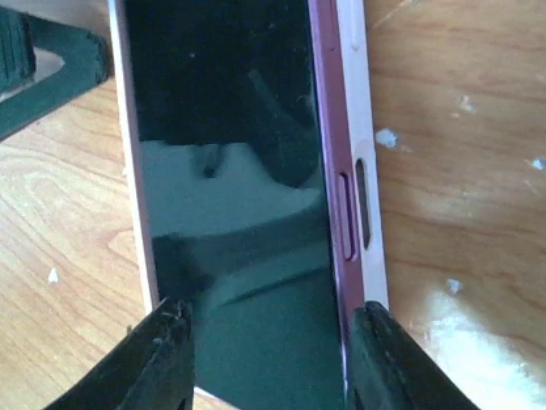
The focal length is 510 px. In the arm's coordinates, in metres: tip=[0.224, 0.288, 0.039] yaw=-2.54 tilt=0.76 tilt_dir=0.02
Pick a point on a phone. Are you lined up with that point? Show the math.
Phone: at (236, 18)
Going straight down, the gripper lands at: (313, 297)
Offset right in the picture ≈ -0.018 m
Offset up in the picture ≈ 0.058 m
Picture right, in the arm's axes = (cos(yaw), sin(yaw)) = (cos(-2.54), sin(-2.54)) = (-0.824, -0.566)
Picture up, in the arm's axes = (-sin(yaw), cos(yaw)) = (0.566, -0.824)
Move = offset right * picture right + offset up * picture up = -0.018 * (-0.824, -0.566) + 0.058 * (0.566, -0.824) = (0.048, -0.038) m
New position = tip + move = (0.224, 0.288) + (0.048, -0.038) = (0.272, 0.250) m
Distance to move = sqrt(0.048^2 + (-0.038)^2) = 0.061 m
Lined up (within 0.02 m)? 0.061 >= 0.02, so no
